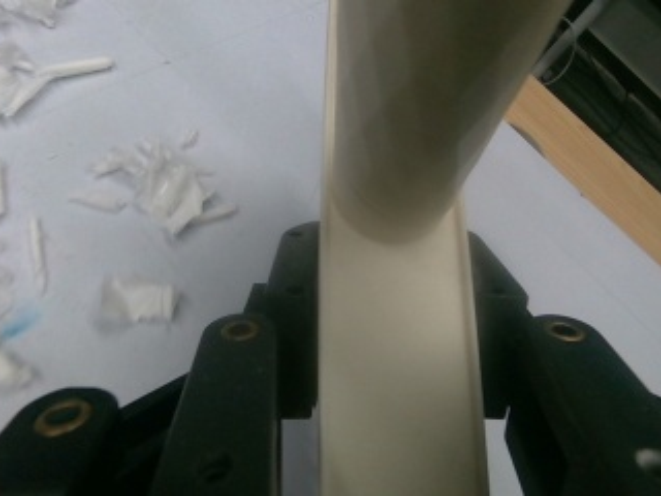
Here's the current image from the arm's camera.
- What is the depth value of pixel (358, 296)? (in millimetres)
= 81
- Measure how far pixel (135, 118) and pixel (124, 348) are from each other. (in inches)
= 4.1
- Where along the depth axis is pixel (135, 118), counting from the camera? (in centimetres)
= 20.1
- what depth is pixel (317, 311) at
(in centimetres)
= 8.1
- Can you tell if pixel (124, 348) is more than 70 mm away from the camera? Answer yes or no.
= Yes
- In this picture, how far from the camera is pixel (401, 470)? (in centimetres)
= 6.7
